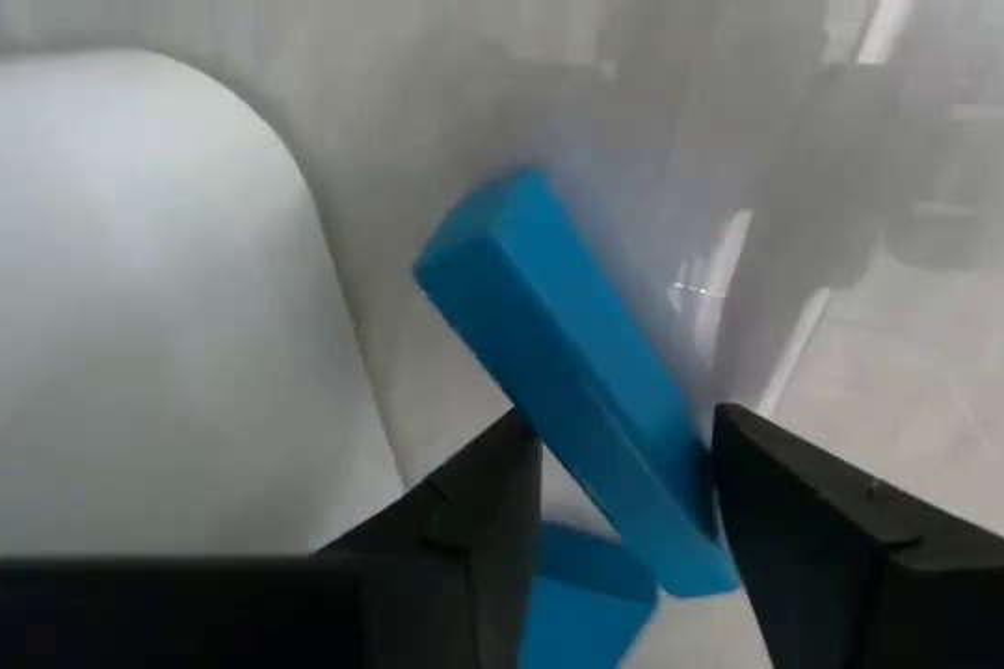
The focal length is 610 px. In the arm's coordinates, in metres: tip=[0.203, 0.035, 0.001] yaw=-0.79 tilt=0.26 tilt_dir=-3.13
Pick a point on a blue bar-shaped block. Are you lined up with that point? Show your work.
Blue bar-shaped block: at (571, 344)
Where the gripper would land: (621, 439)
Offset right in the image ≈ -0.007 m
Offset up in the image ≈ 0.027 m
Image right, in the arm's axes = (cos(yaw), sin(yaw)) = (cos(-0.79), sin(-0.79)) = (0.704, -0.710)
Image up, in the arm's axes = (-sin(yaw), cos(yaw)) = (0.710, 0.704)
Move = offset right × image right + offset up × image up = -0.007 × (0.704, -0.710) + 0.027 × (0.710, 0.704) = (0.014, 0.024) m
Goal = tip + move = (0.203, 0.035) + (0.014, 0.024) = (0.217, 0.059) m
Distance to move = √(0.014² + 0.024²) = 0.028 m
Lined up (within 0.02 m)? 0.028 ≥ 0.02, so no
